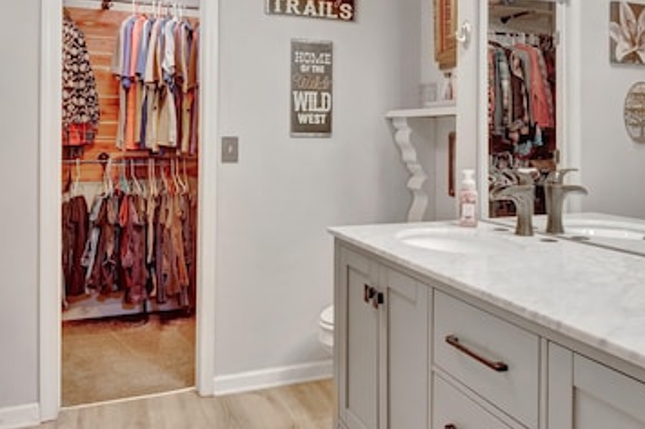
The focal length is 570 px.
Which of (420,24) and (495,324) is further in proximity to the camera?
(420,24)

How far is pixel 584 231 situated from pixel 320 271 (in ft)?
4.86

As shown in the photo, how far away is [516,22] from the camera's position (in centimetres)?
195

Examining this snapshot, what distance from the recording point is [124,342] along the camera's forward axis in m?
3.53

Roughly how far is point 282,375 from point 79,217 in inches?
69.2

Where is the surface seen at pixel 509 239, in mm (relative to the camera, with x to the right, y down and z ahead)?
(600, 73, 1837)

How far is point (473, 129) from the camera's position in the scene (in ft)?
7.41

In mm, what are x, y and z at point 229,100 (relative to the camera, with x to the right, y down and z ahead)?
(-444, -550, 2700)

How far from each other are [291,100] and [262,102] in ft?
0.49

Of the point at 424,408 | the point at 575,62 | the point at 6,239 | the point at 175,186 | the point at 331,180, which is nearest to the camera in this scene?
the point at 424,408

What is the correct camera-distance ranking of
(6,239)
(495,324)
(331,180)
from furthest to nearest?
(331,180)
(6,239)
(495,324)

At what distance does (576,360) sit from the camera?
0.96 meters

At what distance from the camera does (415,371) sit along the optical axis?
1.48 m

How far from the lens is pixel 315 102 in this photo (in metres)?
2.85

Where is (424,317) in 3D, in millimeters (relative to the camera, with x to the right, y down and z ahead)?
(250, 245, 1430)

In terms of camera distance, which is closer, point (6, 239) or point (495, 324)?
point (495, 324)

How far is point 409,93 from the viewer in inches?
120

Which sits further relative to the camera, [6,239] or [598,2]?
[6,239]

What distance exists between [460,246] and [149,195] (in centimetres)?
260

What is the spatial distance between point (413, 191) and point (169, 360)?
162 centimetres

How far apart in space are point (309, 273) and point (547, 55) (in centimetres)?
162

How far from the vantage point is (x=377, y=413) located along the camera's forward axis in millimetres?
1679

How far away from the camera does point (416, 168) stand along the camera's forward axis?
118 inches
